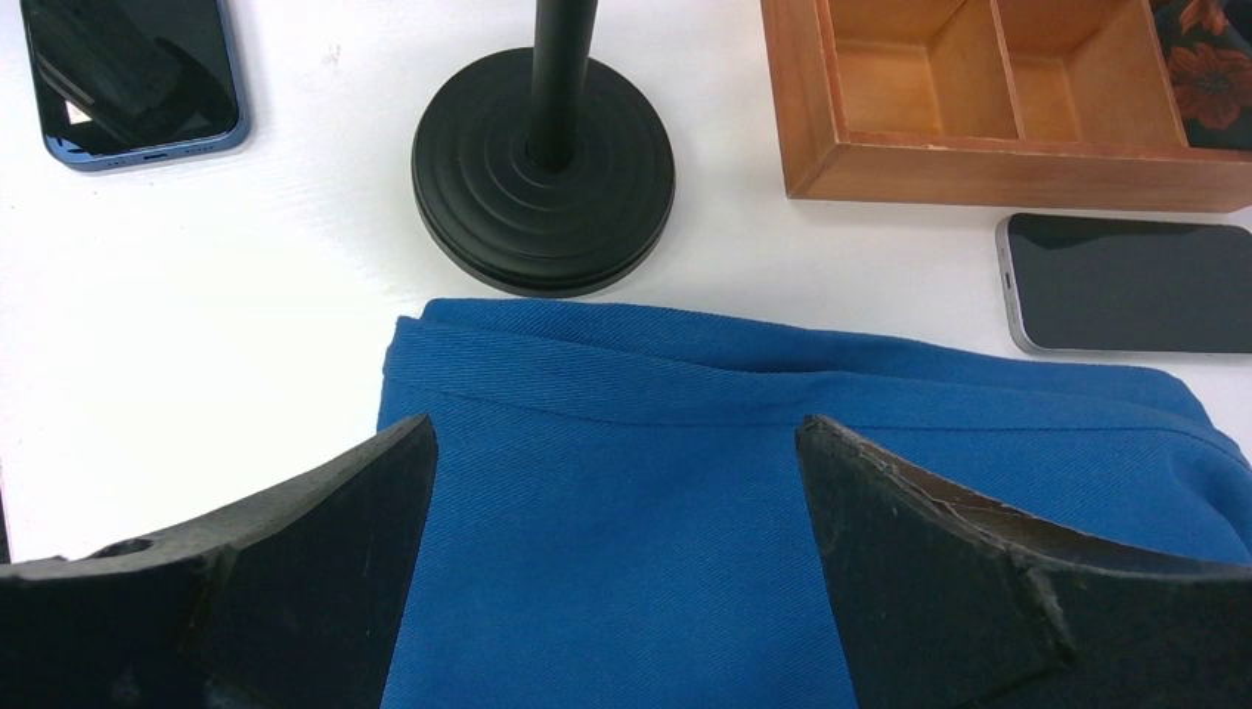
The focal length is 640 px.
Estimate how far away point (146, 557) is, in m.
0.07
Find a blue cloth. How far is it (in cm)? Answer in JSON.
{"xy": [619, 590], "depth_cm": 22.4}
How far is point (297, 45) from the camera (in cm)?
27.4
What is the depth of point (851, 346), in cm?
25.8
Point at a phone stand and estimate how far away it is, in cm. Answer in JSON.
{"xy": [541, 144], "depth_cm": 24.6}
